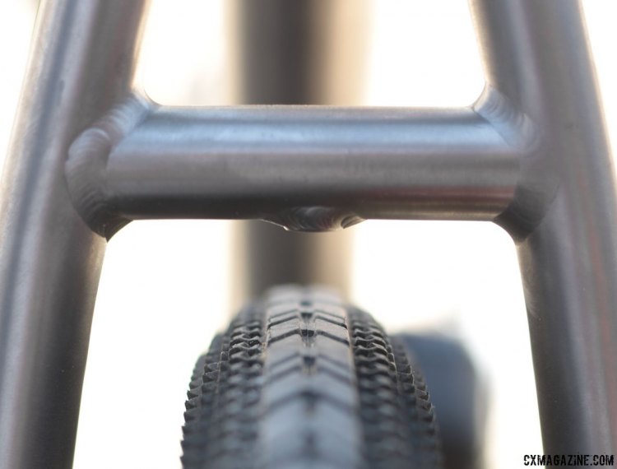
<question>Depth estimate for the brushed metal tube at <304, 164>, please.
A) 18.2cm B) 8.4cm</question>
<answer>A</answer>
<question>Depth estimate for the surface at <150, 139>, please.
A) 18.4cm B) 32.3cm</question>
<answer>A</answer>
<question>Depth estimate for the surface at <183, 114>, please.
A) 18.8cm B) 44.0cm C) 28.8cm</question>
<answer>A</answer>
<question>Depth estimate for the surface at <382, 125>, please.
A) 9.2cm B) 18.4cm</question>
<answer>B</answer>
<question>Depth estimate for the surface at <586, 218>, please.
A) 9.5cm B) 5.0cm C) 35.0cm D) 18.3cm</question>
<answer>D</answer>
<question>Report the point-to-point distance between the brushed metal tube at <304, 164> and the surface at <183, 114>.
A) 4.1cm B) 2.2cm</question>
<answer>B</answer>
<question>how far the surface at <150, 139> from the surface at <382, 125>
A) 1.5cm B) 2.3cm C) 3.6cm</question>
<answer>C</answer>
